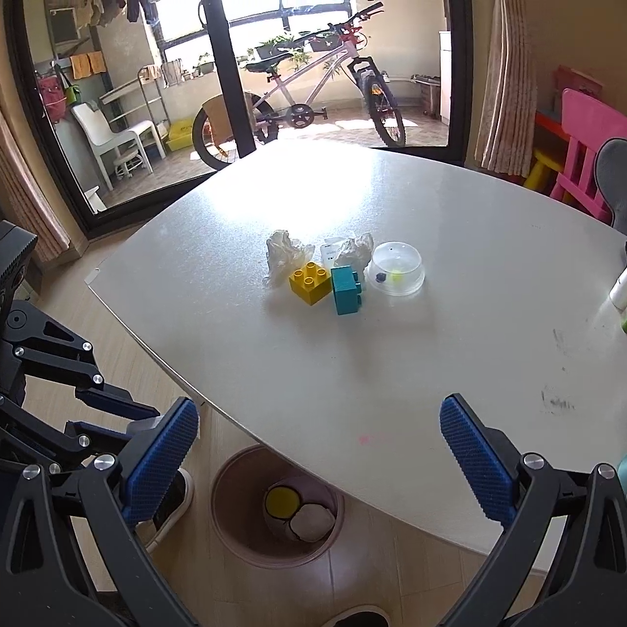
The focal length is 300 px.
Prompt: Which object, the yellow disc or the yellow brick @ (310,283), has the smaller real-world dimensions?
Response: the yellow brick

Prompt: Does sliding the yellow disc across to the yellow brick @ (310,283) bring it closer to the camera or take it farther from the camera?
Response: closer

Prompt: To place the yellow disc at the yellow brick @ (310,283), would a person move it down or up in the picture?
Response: up

